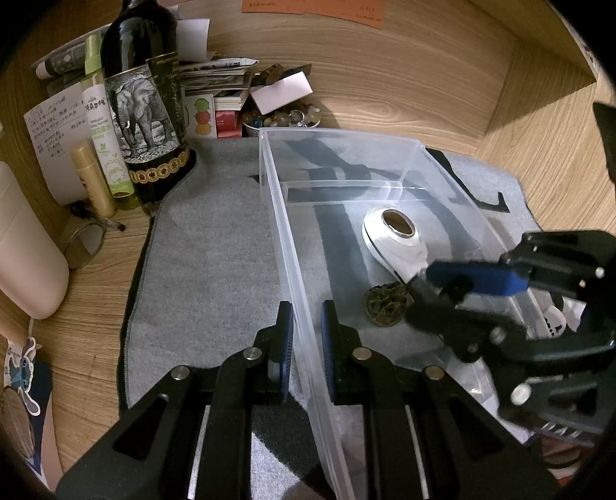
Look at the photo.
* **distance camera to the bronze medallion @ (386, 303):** 165 millimetres
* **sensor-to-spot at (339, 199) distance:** 245 millimetres
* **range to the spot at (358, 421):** 119 millimetres
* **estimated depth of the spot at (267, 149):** 157 millimetres
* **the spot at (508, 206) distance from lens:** 311 millimetres
